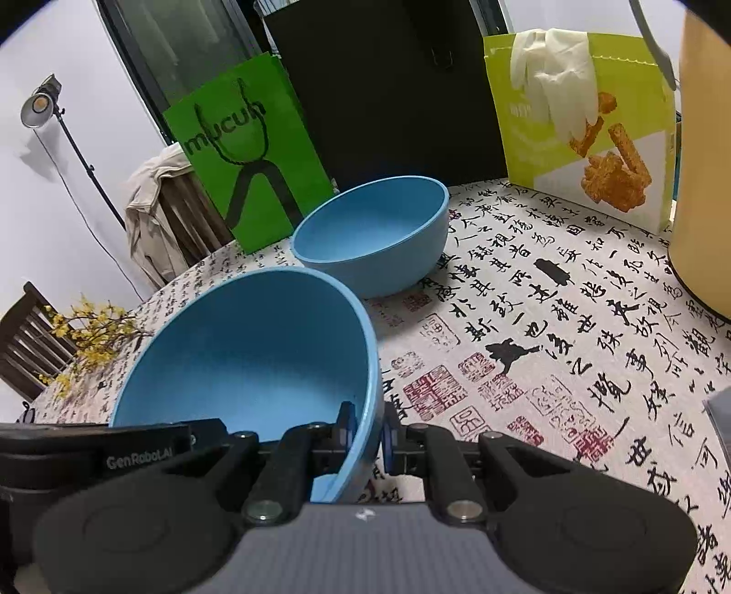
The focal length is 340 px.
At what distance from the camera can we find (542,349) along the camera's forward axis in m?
0.223

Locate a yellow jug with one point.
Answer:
(703, 160)

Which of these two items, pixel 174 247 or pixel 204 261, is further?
pixel 174 247

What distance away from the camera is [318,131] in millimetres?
410

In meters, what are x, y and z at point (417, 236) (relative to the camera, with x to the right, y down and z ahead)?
(0.039, -0.071, 0.248)

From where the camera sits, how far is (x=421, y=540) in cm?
4.8

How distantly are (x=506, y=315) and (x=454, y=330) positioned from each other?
44mm

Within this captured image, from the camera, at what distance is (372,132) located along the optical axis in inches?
15.90

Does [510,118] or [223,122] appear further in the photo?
[223,122]

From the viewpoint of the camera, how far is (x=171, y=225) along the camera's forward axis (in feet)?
3.479

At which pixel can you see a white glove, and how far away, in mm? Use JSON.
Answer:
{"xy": [580, 119], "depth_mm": 236}

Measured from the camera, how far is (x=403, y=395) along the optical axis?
9.51 inches

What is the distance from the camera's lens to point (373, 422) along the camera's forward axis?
101 millimetres

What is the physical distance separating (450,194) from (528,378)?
1.016 feet

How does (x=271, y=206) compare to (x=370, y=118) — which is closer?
(x=370, y=118)

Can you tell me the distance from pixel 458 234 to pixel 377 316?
0.455 feet

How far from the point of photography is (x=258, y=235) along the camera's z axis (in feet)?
1.664

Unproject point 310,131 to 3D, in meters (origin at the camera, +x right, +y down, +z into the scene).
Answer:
(-0.078, -0.277, 0.412)

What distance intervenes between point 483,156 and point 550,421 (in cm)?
36.6
